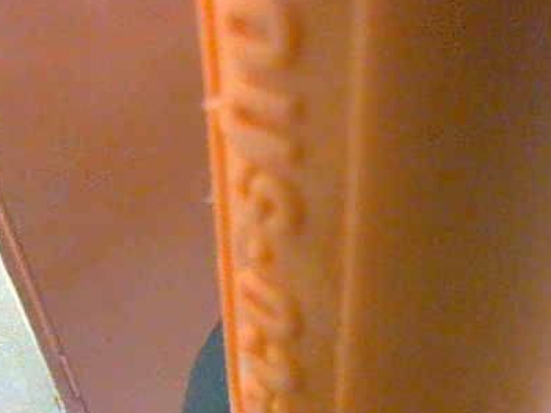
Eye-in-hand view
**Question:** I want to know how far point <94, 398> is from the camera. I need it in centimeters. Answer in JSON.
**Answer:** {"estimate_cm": 109.8}

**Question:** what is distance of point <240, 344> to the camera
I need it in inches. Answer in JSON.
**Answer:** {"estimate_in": 2.6}

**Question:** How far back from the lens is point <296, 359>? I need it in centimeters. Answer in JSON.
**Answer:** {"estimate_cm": 6.0}

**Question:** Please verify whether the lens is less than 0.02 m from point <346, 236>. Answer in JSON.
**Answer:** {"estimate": false}

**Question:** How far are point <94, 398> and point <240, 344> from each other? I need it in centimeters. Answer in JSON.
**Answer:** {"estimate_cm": 114.8}

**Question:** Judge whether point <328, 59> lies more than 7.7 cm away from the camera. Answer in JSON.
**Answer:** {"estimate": false}

